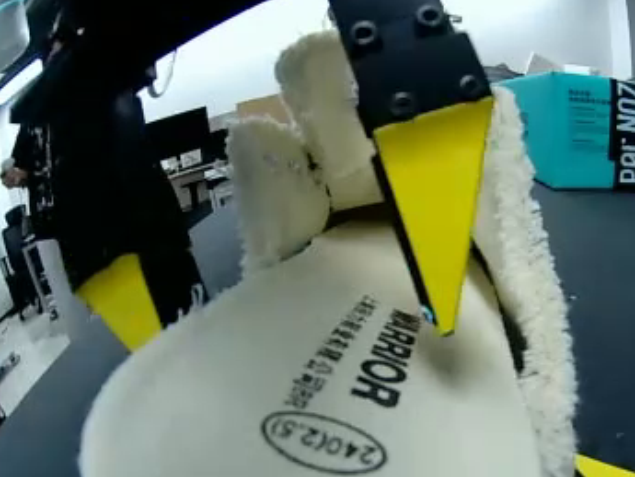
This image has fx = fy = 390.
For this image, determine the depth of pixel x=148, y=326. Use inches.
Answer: 3.1 inches
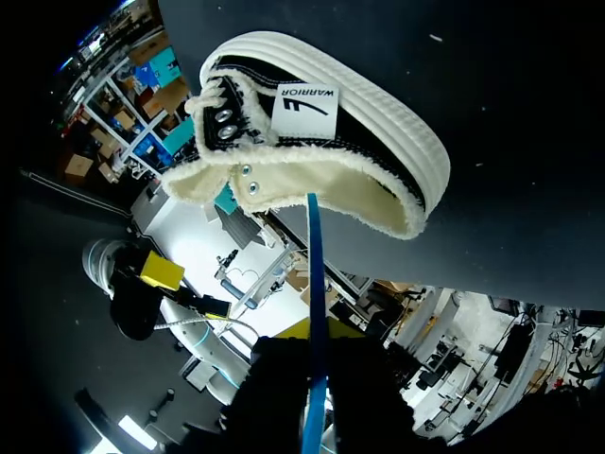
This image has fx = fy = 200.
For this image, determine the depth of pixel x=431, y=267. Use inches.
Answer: 8.5 inches
